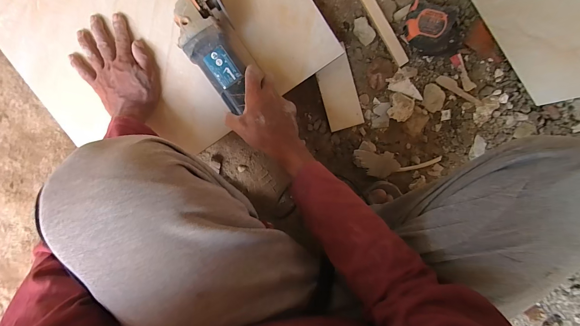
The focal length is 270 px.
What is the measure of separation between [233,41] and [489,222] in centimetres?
46.0

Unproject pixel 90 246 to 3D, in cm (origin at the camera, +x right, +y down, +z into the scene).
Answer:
(-12.7, 5.3, 16.9)

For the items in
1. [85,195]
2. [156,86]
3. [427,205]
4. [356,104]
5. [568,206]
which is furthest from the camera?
[356,104]

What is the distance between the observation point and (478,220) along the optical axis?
298 mm

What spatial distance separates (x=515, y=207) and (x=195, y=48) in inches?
17.91

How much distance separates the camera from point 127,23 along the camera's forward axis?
0.463m

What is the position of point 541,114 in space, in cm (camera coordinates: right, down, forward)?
(58.0, -11.1, 61.6)

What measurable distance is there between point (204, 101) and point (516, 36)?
0.649m

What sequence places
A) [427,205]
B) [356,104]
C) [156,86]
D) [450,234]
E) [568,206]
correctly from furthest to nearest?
[356,104] → [156,86] → [427,205] → [450,234] → [568,206]

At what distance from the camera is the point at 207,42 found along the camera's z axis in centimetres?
40.6

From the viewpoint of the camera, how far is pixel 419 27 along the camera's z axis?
533mm

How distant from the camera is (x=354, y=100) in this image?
22.59 inches

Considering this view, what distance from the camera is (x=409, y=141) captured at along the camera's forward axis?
60.9cm

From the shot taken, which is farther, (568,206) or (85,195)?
(568,206)

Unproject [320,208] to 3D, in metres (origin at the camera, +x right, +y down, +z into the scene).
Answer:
(0.040, 0.059, 0.348)

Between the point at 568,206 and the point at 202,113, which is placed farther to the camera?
the point at 202,113

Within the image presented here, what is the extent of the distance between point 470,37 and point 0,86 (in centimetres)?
98.7

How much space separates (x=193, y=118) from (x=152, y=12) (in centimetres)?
19.6

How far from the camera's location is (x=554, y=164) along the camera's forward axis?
26.0 cm

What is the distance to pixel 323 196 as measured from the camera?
1.139 ft

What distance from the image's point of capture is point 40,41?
46.2cm

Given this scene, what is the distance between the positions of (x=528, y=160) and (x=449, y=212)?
0.311 ft

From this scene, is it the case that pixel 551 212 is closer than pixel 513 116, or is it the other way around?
pixel 551 212
